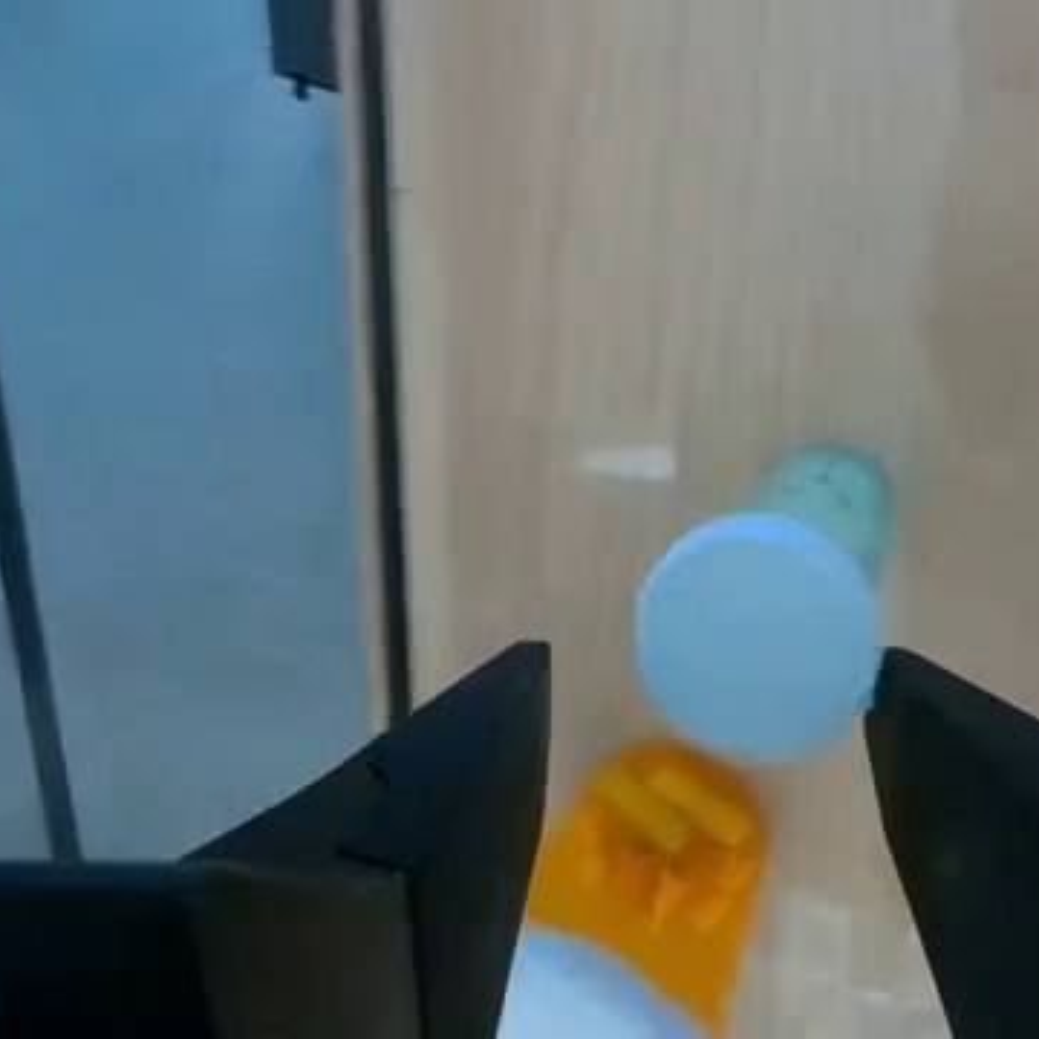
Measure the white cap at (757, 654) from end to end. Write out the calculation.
Actual size: about 2.6 cm
Opposite edges: (757, 512), (757, 760)
Apparent size = 760 - 512 = 248 px
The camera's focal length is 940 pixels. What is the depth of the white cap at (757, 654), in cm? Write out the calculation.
Distance from the camera = focal length * actual size / apparent size = 940 * 2.6 / 248 = 9.9 cm
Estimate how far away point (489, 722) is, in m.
0.08
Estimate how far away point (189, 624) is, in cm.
141.0
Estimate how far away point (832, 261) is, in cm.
14.8
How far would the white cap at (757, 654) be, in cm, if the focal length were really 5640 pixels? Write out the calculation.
Distance from the camera = focal length * actual size / apparent size = 5640 * 2.6 / 248 = 59.1 cm
